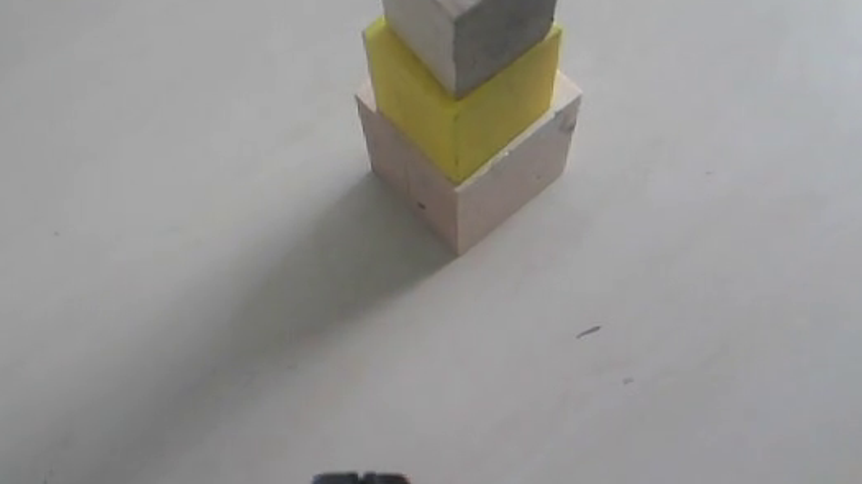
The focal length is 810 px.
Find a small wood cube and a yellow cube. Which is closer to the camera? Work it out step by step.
Small wood cube: pixel (463, 212), depth ≈ 40.7 cm
Yellow cube: pixel (458, 133), depth ≈ 34.2 cm
Depths: 34.2 < 40.7
Closer: yellow cube
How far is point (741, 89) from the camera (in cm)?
46.4
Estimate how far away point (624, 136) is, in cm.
46.4
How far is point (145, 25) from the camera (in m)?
0.53
